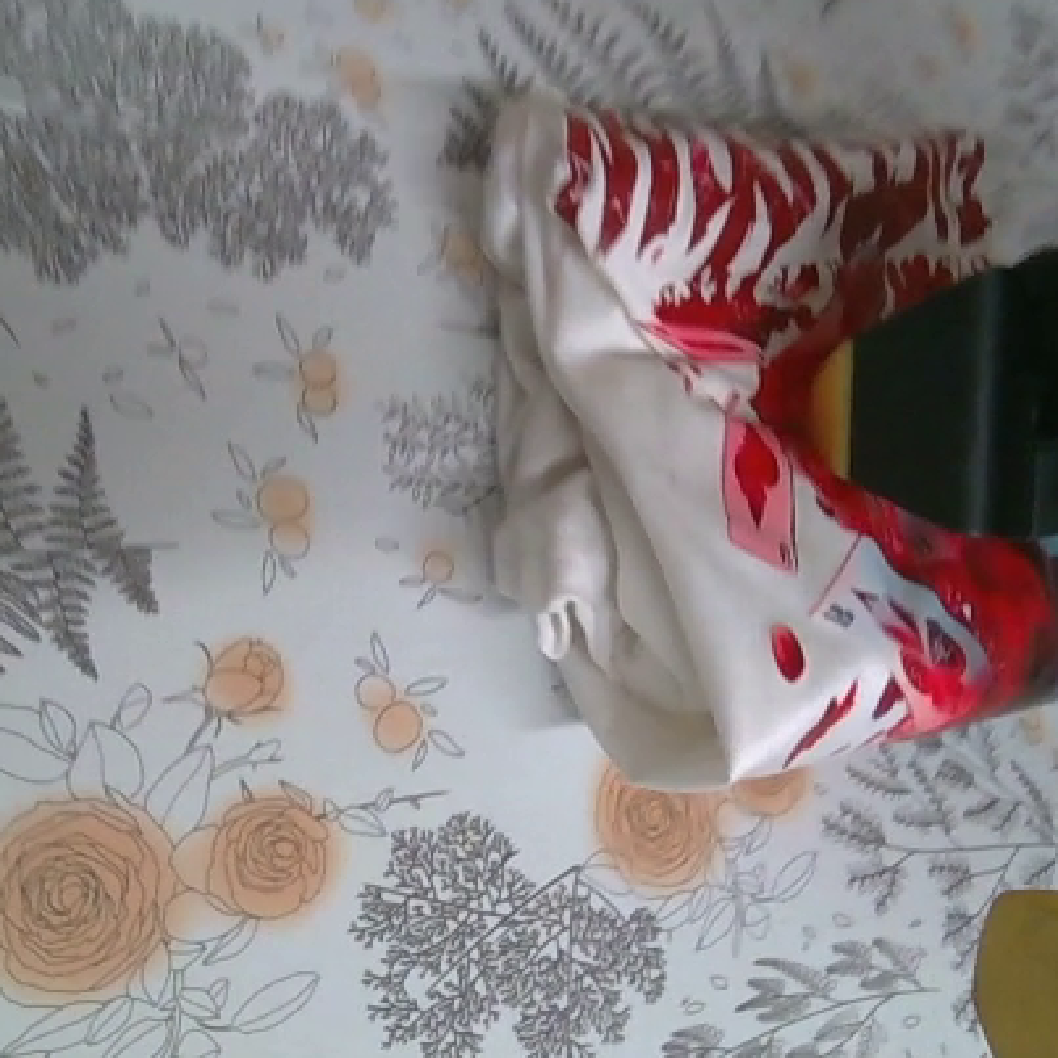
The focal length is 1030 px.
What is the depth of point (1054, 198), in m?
0.43
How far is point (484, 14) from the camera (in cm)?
31.6
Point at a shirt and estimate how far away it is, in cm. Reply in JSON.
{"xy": [704, 465], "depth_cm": 24.3}
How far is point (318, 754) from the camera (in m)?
0.24
